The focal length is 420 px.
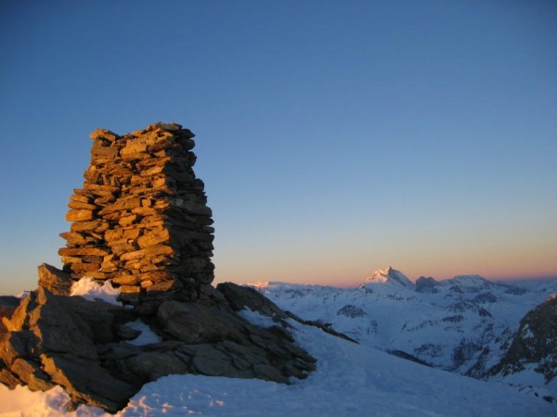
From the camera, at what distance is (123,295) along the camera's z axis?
79.5 feet

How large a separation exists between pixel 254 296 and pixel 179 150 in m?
13.1

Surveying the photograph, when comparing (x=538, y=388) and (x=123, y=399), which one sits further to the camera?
(x=538, y=388)

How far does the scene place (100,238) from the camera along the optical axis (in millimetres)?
26984

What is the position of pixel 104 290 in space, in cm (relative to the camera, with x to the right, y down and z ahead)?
(-1011, 477, 2436)

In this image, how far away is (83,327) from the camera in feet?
62.6

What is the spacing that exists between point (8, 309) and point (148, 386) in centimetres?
859

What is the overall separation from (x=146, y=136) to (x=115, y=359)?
14.7 meters

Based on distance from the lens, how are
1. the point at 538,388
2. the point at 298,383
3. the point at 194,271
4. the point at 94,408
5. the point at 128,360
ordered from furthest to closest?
1. the point at 538,388
2. the point at 194,271
3. the point at 298,383
4. the point at 128,360
5. the point at 94,408

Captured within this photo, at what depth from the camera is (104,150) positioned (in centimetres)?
2842

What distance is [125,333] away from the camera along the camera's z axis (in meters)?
21.1

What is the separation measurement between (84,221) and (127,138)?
244 inches

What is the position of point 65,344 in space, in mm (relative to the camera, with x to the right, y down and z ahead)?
(-8655, 5525, 17031)

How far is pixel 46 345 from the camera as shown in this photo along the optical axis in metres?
16.5

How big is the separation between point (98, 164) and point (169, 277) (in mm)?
10061

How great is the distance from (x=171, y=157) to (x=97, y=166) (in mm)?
5899

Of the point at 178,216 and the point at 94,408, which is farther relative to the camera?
the point at 178,216

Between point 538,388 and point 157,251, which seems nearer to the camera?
point 157,251

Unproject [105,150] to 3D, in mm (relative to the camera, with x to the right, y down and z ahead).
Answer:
(-11730, -3931, 28406)

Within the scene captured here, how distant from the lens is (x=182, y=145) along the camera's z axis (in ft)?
94.3

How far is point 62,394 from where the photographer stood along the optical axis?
49.8 ft

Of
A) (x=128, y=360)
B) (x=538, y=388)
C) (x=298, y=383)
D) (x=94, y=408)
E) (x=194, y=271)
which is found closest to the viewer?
(x=94, y=408)

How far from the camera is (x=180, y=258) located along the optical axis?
2591 cm
